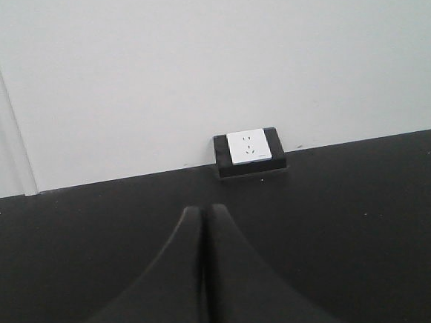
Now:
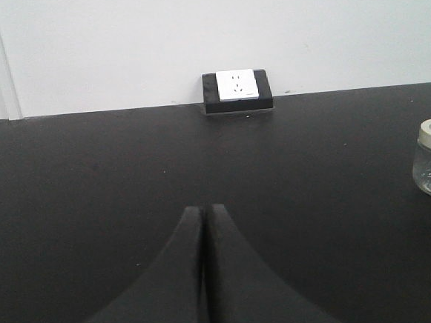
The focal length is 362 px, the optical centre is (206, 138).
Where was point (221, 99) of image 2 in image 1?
[234, 163]
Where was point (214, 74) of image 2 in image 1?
[224, 136]
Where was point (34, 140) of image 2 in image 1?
[50, 221]
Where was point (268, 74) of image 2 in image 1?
[278, 132]
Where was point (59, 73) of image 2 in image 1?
[72, 146]
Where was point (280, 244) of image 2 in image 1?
out of view
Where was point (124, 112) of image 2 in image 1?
[138, 179]
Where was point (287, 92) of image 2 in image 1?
[299, 147]
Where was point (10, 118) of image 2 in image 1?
[27, 194]
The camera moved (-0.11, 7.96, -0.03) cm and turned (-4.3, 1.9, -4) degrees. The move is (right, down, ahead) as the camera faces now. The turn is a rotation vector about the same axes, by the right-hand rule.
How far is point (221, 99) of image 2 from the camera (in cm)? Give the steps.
In image 1: (234, 163)
Lens distortion: small
Without the rotation = (234, 163) rotated by (4.3, -1.9, 4) degrees = (221, 137)
Shift in y = 137 - 99 = 38 px
Pixels from centre = 137 - 138 = -1 px
Depth = (focal length · move down - pixels from centre · move ahead) / shift = (362 · 7.96 - (-1) · (-0.03)) / 38 = (2881.52 - 0.03) / 38 = 2881.49 / 38 = 75.8 cm
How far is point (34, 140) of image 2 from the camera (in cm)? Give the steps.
In image 1: (50, 221)
Lens distortion: small
Without the rotation = (50, 221) rotated by (4.3, -1.9, 4) degrees = (33, 182)
Shift in y = 182 - 140 = 42 px
Pixels from centre = 182 - 138 = 44 px
Depth = (focal length · move down - pixels from centre · move ahead) / shift = (362 · 7.96 - 44 · (-0.03)) / 42 = (2881.52 - (-1.32)) / 42 = 2882.84 / 42 = 68.6 cm
